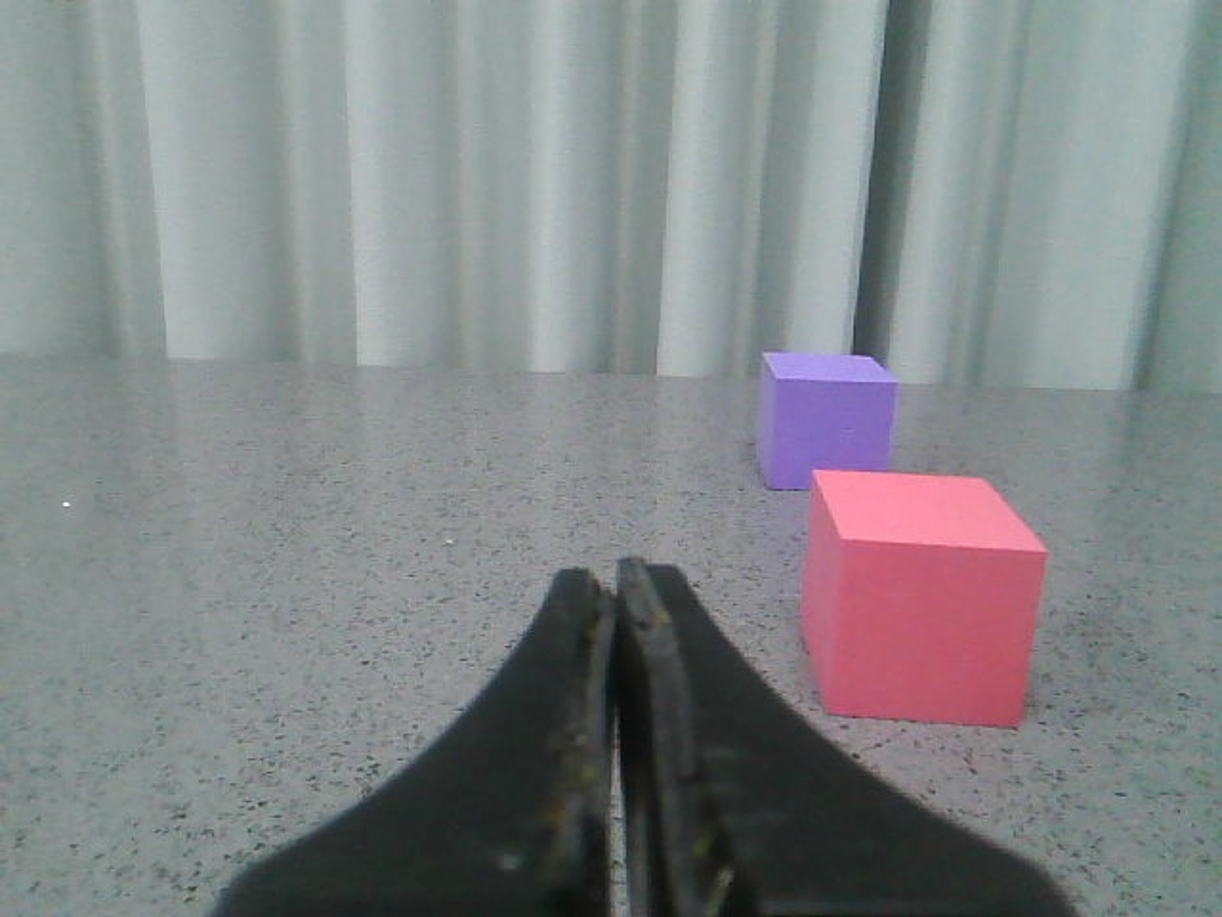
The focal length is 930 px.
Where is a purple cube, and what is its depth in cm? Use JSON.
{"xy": [825, 402], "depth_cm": 47.1}
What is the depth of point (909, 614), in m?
0.286
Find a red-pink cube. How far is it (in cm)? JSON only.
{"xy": [923, 581], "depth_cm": 28.2}
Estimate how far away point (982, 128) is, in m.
0.679
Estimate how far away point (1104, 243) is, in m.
0.691
